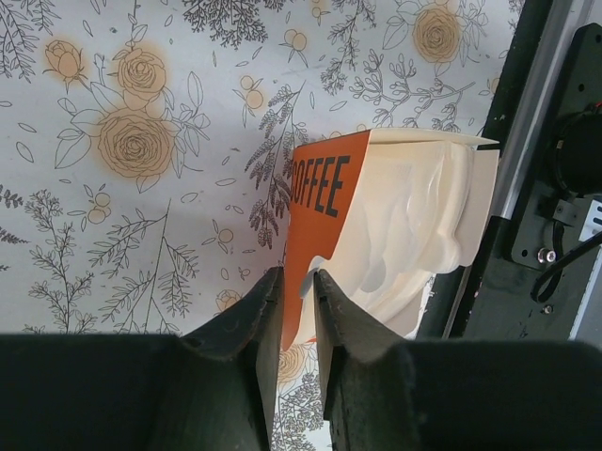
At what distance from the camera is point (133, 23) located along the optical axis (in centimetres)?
20.8

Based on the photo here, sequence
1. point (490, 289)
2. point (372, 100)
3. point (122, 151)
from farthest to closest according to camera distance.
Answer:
point (490, 289) → point (372, 100) → point (122, 151)

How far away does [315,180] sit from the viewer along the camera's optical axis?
0.570ft

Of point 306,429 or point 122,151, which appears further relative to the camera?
point 306,429

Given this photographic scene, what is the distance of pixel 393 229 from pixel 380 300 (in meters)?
0.041

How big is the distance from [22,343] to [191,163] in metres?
0.207

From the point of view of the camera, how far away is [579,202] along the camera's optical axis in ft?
1.013

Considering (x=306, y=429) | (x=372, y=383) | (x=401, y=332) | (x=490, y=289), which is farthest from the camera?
(x=490, y=289)

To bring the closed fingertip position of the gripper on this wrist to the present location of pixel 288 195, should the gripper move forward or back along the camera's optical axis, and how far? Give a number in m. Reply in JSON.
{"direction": "forward", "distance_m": 0.099}

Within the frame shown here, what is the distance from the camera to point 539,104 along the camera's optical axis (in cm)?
29.8

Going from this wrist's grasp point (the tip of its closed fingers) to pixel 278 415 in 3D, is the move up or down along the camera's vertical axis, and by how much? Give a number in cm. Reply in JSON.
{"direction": "down", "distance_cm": 11.9}

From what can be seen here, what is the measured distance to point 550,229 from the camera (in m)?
0.307

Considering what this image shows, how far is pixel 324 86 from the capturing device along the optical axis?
24.5 centimetres

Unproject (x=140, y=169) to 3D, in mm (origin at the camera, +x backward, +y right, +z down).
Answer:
(-220, -98, -36)

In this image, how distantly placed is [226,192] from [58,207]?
0.096 metres

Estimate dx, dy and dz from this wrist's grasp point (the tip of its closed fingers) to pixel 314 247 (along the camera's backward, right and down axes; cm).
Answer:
(-0.8, 0.7, -1.1)

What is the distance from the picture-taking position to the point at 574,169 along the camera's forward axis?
284mm

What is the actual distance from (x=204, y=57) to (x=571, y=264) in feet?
1.137

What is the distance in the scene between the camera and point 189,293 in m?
0.239

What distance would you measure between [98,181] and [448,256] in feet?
0.643

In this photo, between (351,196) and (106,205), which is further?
(106,205)

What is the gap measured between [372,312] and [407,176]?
0.240ft

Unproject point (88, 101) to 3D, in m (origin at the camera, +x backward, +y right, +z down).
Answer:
(-0.207, -0.122, -0.073)

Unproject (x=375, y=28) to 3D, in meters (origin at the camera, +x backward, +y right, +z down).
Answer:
(-0.249, 0.050, -0.137)

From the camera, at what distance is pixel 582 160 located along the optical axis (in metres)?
0.277

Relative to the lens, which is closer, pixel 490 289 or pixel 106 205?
pixel 106 205

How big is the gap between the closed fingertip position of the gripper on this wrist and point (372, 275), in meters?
0.033
